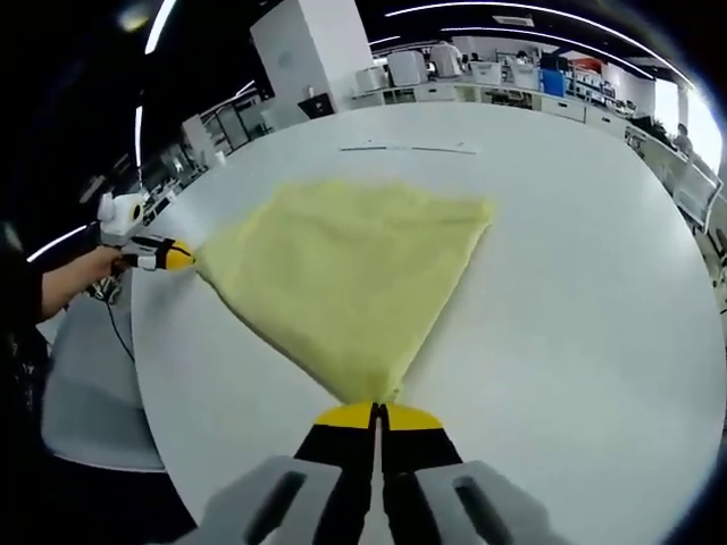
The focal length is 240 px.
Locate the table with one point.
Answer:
[590, 274]

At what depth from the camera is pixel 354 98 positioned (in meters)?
2.136

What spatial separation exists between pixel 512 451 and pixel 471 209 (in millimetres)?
201

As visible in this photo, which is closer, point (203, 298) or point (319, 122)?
point (203, 298)

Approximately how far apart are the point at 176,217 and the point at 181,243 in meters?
0.584

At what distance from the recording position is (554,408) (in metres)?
0.097

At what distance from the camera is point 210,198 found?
1.875 ft

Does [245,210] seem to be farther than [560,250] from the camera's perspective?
Yes

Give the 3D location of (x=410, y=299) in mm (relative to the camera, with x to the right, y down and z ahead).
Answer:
(24, 6, 158)

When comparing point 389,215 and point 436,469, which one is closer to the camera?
point 436,469

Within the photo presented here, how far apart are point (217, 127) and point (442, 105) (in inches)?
249.93

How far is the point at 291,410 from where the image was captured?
13.6 cm

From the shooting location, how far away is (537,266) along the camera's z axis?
16.0 centimetres

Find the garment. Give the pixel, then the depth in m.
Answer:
[347, 266], 0.192 m

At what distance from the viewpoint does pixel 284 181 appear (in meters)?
0.414

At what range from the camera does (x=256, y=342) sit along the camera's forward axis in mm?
178

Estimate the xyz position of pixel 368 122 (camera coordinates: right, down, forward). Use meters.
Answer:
(-0.021, -0.534, 0.623)

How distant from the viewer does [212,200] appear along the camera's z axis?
53.8 cm

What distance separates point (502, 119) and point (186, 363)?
2.589 feet
